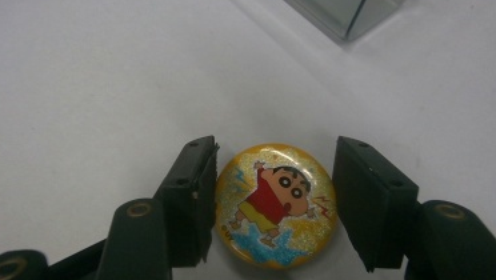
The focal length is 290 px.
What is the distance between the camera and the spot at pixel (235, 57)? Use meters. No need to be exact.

About 0.14 meters.

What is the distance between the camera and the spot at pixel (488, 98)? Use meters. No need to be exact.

About 0.14 meters.

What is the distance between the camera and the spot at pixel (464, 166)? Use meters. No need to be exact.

About 0.13 meters.

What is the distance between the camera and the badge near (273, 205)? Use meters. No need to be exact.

About 0.09 meters.

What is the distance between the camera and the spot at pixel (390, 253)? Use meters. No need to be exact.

About 0.07 meters.

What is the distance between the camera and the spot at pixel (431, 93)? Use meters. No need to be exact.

About 0.14 meters.

